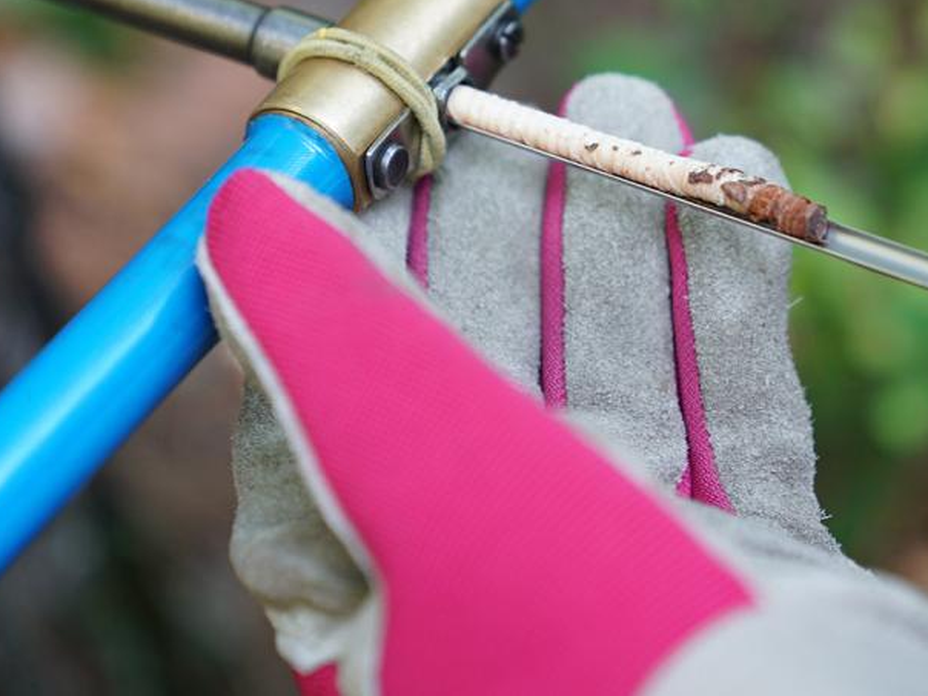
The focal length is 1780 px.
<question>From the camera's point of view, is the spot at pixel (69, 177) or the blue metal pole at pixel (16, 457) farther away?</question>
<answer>the spot at pixel (69, 177)</answer>
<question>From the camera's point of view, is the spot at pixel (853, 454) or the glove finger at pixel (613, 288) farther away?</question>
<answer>the spot at pixel (853, 454)</answer>
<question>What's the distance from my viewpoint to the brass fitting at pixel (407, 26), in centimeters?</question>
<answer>about 31.0 cm</answer>
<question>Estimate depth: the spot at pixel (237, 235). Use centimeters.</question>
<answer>about 27.7 cm</answer>
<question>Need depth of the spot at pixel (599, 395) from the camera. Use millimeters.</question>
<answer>about 292 mm</answer>
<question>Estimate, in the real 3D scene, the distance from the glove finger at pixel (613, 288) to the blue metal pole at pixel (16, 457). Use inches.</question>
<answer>about 4.0 in</answer>
